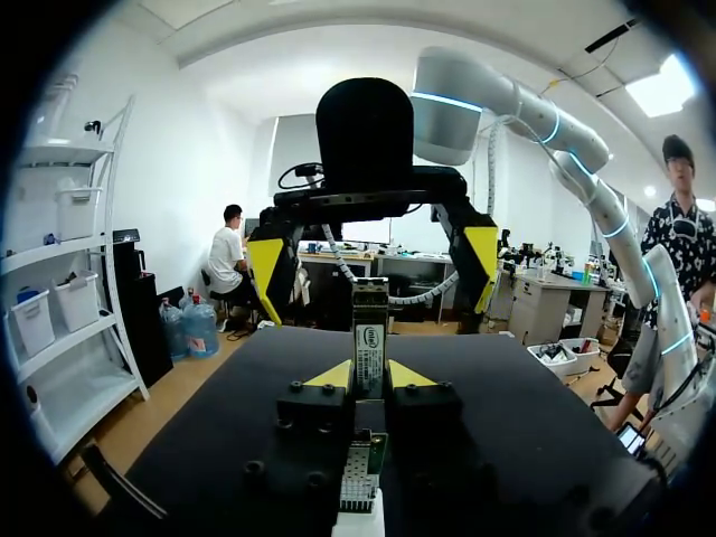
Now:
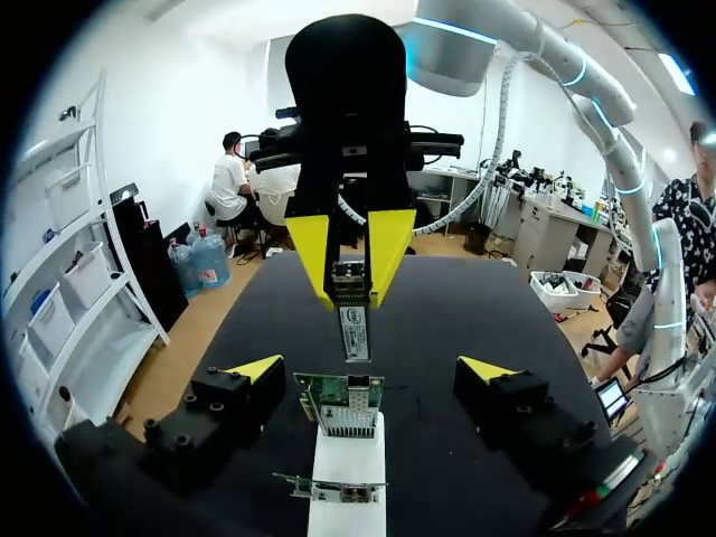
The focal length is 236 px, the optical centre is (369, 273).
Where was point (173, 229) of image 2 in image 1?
[167, 290]
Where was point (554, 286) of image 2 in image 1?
[552, 357]
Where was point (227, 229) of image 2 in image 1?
[220, 303]
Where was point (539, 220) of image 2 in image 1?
[532, 295]
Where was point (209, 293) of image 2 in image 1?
[196, 362]
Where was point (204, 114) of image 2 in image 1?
[211, 181]
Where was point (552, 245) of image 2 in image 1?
[546, 317]
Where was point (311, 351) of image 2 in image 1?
hidden
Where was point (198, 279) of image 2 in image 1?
[186, 345]
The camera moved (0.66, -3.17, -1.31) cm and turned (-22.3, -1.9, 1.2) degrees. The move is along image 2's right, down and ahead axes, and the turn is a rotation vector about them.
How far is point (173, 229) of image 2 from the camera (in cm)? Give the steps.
Same point in image 1: (167, 290)
Lens distortion: too large to triangulate
Estimated depth ≈ 160.9 cm
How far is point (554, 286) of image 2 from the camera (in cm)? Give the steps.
Same point in image 1: (552, 357)
Lens distortion: too large to triangulate
Estimated depth ≈ 145.3 cm
